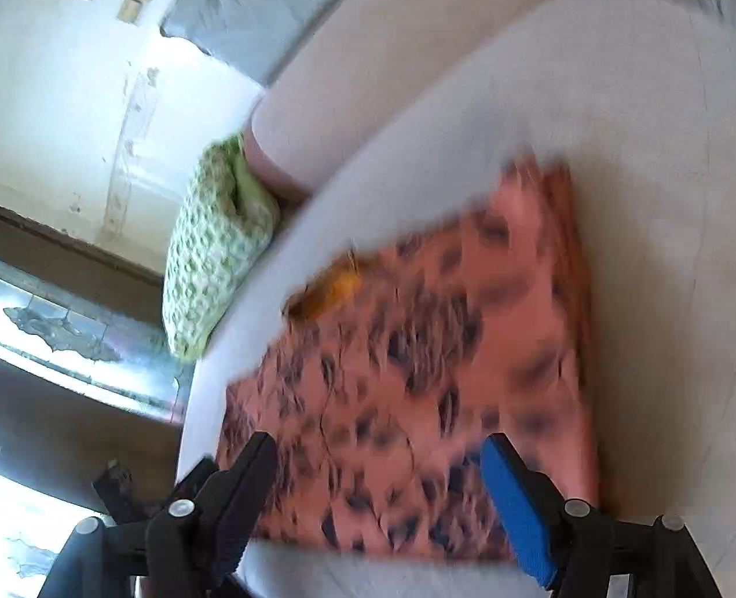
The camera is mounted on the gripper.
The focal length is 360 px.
[request] From the camera, how far is the point at (643,440)? Measure in mm.
[reply] 116 mm
[request] From the camera, how far is the point at (213,420)? Measure in mm.
[reply] 636 mm
[request] Guess how far the point at (164,199) is from the lens. Measure in mm.
[reply] 1242 mm
